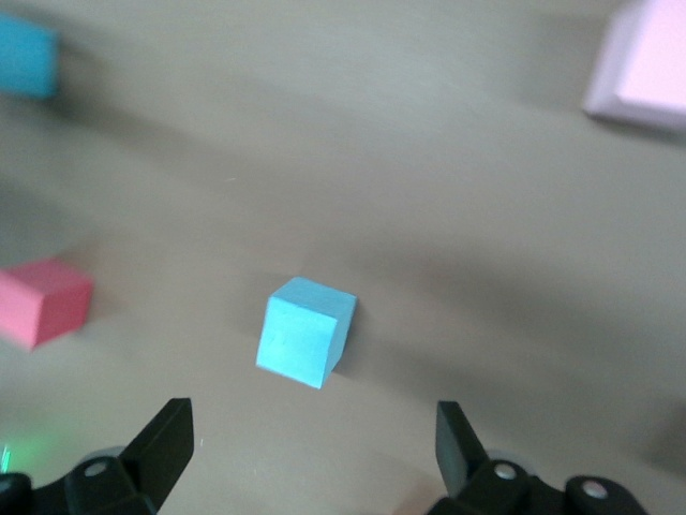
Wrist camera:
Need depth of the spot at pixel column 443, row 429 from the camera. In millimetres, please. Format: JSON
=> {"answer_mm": 138}
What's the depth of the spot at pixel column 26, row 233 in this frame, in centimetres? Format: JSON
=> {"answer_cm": 46.6}
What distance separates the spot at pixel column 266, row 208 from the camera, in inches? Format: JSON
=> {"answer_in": 14.9}
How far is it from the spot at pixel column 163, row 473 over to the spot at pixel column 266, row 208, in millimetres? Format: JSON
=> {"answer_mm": 277}
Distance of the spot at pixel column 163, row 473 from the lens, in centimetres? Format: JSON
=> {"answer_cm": 12.6}
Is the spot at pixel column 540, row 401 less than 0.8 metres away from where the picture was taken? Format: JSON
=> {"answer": true}
